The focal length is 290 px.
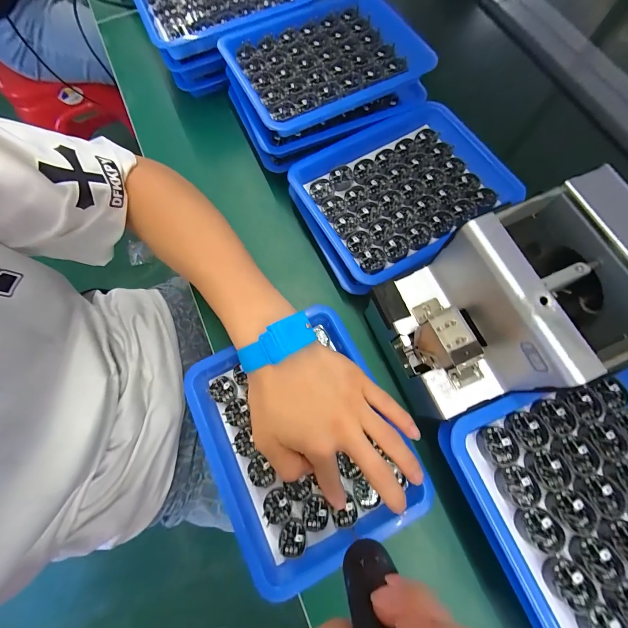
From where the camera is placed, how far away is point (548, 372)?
7.15 inches

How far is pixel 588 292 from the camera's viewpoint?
0.749ft

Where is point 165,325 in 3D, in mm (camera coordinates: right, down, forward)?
(-227, 17, 443)

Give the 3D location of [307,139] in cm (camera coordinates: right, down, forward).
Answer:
(-0.8, -20.6, 34.2)

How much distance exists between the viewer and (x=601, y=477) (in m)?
0.218

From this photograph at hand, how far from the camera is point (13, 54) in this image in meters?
0.693

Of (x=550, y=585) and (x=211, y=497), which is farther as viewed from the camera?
(x=211, y=497)

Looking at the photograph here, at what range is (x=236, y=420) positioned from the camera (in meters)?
0.293

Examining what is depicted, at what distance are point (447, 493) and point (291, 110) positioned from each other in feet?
1.414

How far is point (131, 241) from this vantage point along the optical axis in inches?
43.65

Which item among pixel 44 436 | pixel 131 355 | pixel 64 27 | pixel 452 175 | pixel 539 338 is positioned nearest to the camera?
pixel 539 338

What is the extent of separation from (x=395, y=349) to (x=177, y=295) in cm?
38.9

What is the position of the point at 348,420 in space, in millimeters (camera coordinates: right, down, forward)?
(27, 84, 230)

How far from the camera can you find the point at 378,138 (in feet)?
1.165

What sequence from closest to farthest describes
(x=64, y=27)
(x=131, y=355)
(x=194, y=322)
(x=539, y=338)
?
(x=539, y=338)
(x=131, y=355)
(x=194, y=322)
(x=64, y=27)

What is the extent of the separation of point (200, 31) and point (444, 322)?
0.442m

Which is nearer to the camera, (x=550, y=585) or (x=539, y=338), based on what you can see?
(x=539, y=338)

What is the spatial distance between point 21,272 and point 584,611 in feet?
1.623

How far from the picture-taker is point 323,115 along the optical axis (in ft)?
1.044

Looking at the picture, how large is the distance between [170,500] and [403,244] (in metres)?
0.453

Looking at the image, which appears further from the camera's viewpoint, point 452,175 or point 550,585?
point 452,175

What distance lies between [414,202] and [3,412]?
1.408ft

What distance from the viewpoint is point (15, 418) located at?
0.240 m
